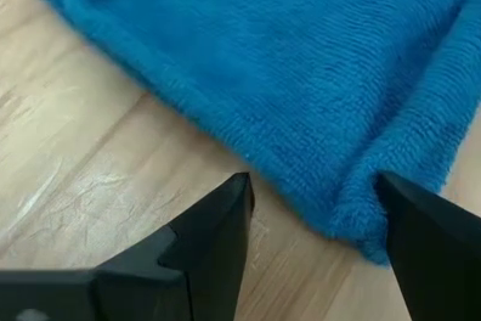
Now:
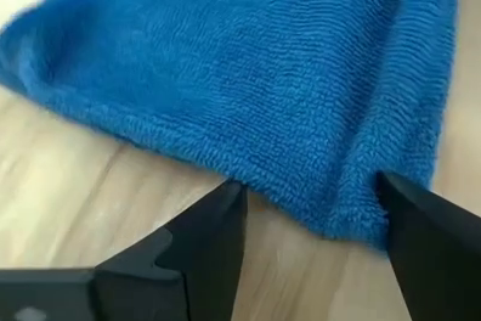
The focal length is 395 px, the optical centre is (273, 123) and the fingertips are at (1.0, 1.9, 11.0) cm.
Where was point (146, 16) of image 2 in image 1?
out of view
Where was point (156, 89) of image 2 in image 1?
[195, 43]
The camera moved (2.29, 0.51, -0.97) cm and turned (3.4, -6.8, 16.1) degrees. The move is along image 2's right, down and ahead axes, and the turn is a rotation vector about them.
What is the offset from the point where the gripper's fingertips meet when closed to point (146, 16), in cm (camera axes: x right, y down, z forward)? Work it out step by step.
Same point in image 1: out of view, so can't triangulate
Estimated depth ≈ 13.0 cm
Right of the camera = (x − centre x) × depth ÷ focal length = (146 − 273) × 13.0 ÷ 395 = -4.2 cm
Down from the camera = (y − centre y) × depth ÷ focal length = (16 − 123) × 13.0 ÷ 395 = -3.5 cm
Offset = (right, down, depth) − fingertips = (-4.2, -3.5, 13.0) − (1.0, 1.9, 11.0) = (-5.2, -5.4, 2.0) cm
Is that point where the fingertips would close? no
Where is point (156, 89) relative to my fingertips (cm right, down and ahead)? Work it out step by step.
Same point in image 1: (195, 43)
Lens distortion: small
Corrected for the turn = (195, 43) rotated by (-3.4, 6.8, -16.1) degrees = (227, 86)
Shift in x = 227 − 156 = 71 px
Pixels from centre = 227 − 273 = -46 px
Depth = (focal length × move right − pixels from centre × move ahead) ÷ shift = (395 × 2.29 − (-46) × (-0.97)) ÷ 71 = (904.55 − 44.62) ÷ 71 = 859.93 ÷ 71 = 12.1 cm
Right of the camera = (x − centre x) × depth ÷ focal length = (156 − 273) × 12.1 ÷ 395 = -3.6 cm
Down from the camera = (y − centre y) × depth ÷ focal length = (89 − 123) × 12.1 ÷ 395 = -1.0 cm
Offset = (right, down, depth) − fingertips = (-3.6, -1.0, 12.1) − (1.0, 1.9, 11.0) = (-4.6, -2.9, 1.1) cm
Is that point where the fingertips would close? no
